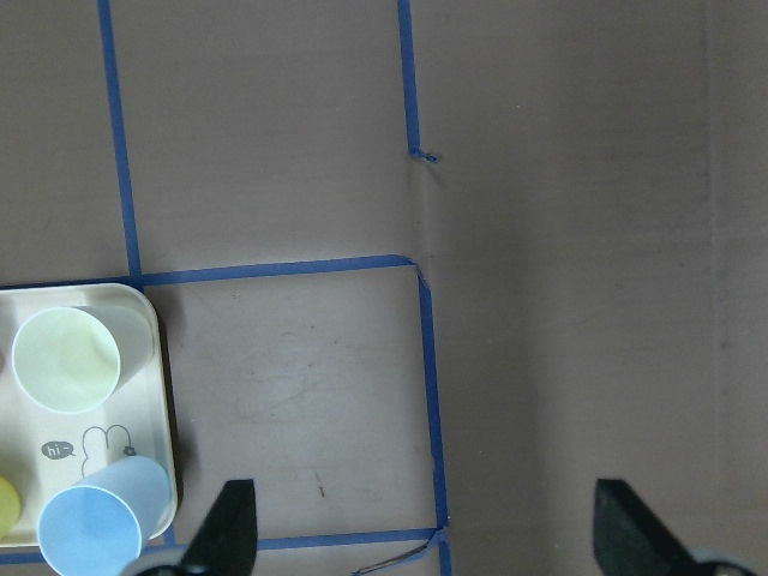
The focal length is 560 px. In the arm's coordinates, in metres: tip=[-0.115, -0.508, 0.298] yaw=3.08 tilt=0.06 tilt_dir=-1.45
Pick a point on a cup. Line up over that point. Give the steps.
Cup: at (73, 354)
Where the gripper would land: (409, 338)
Error right in the picture: about -0.286 m
Error up in the picture: about -0.009 m
Picture right, in the arm's axes = (cos(yaw), sin(yaw)) = (cos(3.08), sin(3.08)) = (-0.998, 0.062)
Picture up, in the arm's axes = (-sin(yaw), cos(yaw)) = (-0.062, -0.998)
Move = error right * picture right + error up * picture up = -0.286 * (-0.998, 0.062) + (-0.009) * (-0.062, -0.998) = (0.286, -0.009) m
New position = tip + move = (-0.115, -0.508) + (0.286, -0.009) = (0.171, -0.517) m
Distance to move = sqrt(0.286^2 + (-0.009)^2) = 0.286 m
Already lined up (within 0.02 m)? 0.286 >= 0.02, so no
